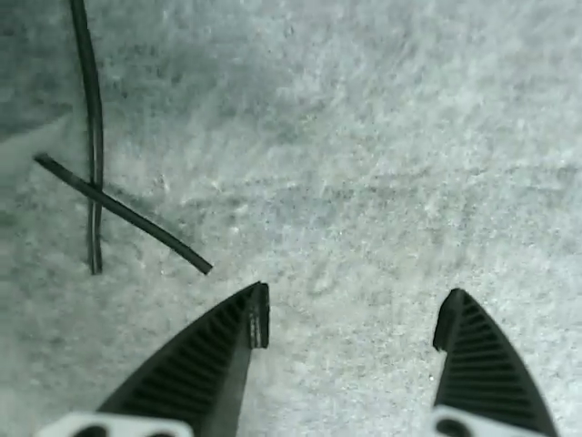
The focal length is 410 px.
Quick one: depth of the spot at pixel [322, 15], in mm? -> 155 mm
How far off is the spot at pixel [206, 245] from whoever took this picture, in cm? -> 18.9 cm
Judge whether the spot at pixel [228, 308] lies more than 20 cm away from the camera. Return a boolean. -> false
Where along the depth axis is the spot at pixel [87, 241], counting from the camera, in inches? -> 7.5 in
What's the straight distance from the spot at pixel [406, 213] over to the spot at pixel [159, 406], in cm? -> 13.4 cm
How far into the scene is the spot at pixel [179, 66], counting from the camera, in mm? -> 161 mm
